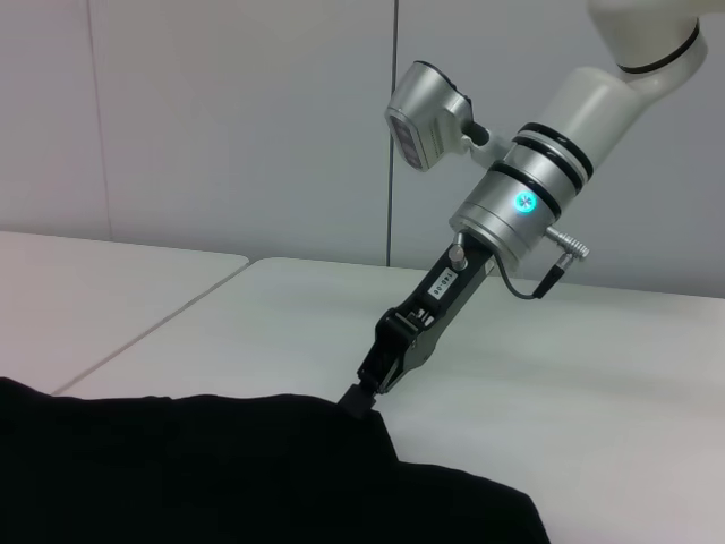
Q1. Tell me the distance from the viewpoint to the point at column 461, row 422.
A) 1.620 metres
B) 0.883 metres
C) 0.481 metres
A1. C

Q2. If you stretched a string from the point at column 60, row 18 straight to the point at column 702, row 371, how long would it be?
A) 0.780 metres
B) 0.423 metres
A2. A

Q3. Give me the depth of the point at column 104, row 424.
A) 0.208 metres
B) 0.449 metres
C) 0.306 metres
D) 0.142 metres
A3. B

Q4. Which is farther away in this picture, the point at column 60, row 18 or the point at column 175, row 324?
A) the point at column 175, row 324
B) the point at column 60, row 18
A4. B

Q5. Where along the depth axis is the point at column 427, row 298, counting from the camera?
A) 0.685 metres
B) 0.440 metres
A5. B

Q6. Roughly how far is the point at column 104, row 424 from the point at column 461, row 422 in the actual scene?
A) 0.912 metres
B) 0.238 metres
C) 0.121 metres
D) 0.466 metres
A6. B

